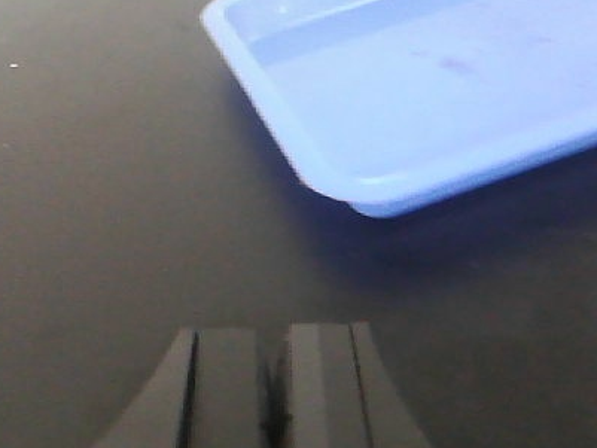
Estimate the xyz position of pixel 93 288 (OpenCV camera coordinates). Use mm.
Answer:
(-92, 29, 327)

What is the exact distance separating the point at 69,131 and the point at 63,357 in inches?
7.28

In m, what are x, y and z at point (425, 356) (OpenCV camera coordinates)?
(0.046, 0.048, 0.270)

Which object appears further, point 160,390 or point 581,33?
point 581,33

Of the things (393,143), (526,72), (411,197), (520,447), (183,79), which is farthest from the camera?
(183,79)

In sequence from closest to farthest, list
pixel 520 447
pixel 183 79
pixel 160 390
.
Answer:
pixel 160 390, pixel 520 447, pixel 183 79

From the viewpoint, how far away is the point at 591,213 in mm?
311

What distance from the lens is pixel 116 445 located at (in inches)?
3.30

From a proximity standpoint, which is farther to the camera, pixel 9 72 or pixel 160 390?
pixel 9 72

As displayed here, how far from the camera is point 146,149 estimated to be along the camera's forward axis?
40.7cm

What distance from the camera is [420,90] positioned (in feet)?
1.332

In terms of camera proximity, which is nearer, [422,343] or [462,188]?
[422,343]

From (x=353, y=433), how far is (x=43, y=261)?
0.289m

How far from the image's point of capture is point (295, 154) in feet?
1.069

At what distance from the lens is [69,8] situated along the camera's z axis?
0.600 m

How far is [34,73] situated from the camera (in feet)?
1.683

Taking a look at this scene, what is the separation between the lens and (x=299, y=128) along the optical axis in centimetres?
34.0

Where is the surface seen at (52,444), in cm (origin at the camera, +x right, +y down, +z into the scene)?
(-8.9, 8.0, 26.7)

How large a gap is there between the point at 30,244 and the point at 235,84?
0.161 metres

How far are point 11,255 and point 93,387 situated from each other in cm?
10.5

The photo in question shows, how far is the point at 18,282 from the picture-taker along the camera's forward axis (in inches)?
13.31
